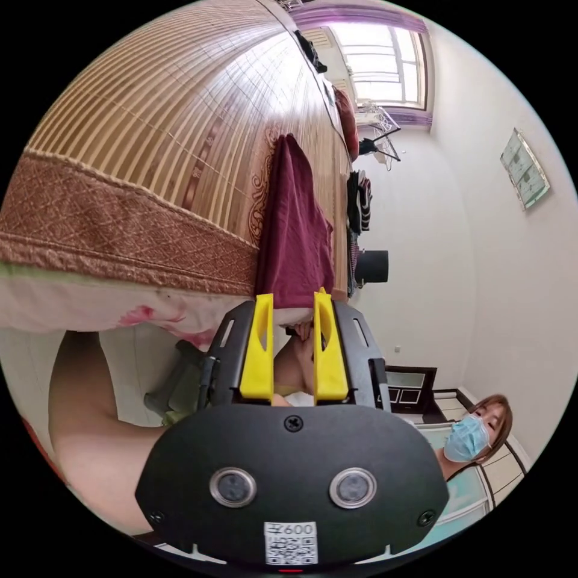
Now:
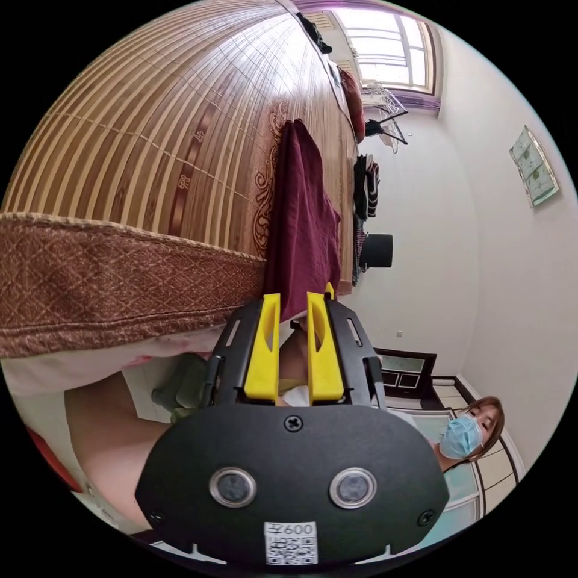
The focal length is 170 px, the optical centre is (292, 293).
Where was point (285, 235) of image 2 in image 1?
[276, 227]
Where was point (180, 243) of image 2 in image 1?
[190, 216]
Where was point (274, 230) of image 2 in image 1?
[266, 225]
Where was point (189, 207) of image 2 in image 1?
[199, 191]
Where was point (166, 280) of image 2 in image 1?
[175, 240]
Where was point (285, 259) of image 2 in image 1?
[276, 246]
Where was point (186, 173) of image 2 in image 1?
[199, 166]
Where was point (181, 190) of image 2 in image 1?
[194, 178]
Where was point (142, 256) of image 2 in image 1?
[161, 217]
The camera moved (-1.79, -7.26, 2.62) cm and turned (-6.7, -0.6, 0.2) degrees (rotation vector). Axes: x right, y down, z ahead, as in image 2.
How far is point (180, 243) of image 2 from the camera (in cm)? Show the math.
In image 1: (190, 216)
Lens distortion: too large to triangulate
Depth: about 15.3 cm
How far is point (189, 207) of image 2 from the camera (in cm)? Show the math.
In image 1: (199, 191)
Lens distortion: too large to triangulate
Depth: about 15.6 cm
